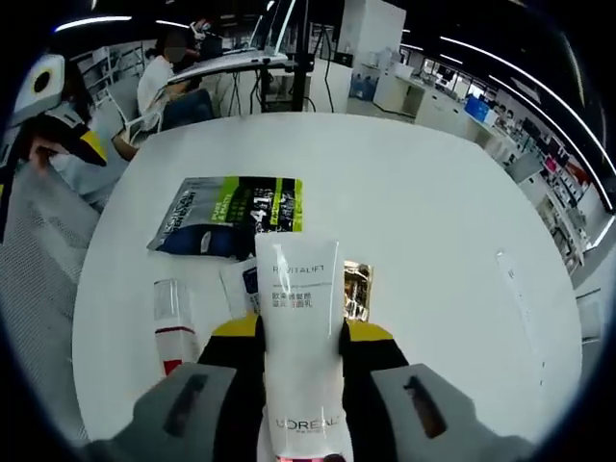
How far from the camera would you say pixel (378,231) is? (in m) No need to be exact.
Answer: approx. 0.21 m
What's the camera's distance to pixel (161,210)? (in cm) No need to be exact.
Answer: approx. 20 cm
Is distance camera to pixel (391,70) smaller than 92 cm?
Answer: no
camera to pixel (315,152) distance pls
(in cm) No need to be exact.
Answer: approx. 29 cm
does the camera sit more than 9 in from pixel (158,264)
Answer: no
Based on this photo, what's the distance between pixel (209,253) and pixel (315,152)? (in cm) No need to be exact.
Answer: approx. 21 cm
